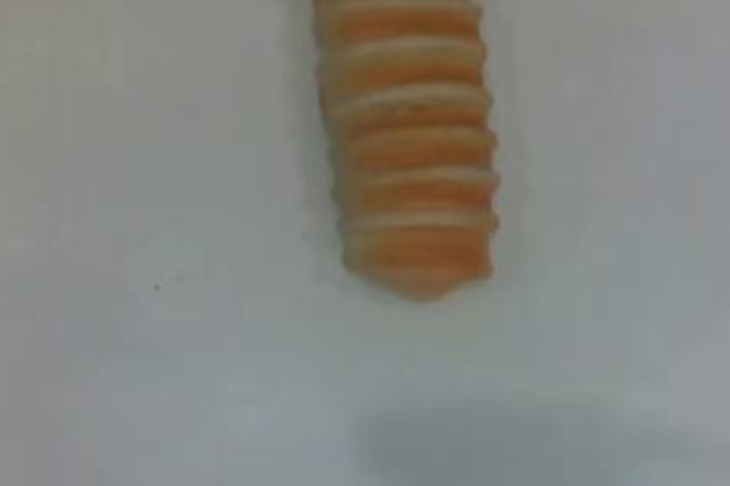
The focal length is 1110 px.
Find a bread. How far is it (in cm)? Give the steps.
Location: (402, 90)
Edges: (324, 115), (488, 94)
Size in pixels = √((488 − 324)² + (115 − 94)²) = 165 px
Actual size ≈ 6.0 cm
Depth = focal length × actual size / size in pixels = 1110 × 6.0 / 165 = 40.4 cm
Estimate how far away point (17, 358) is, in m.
0.419
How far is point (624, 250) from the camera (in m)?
0.436
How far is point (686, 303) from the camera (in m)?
0.435
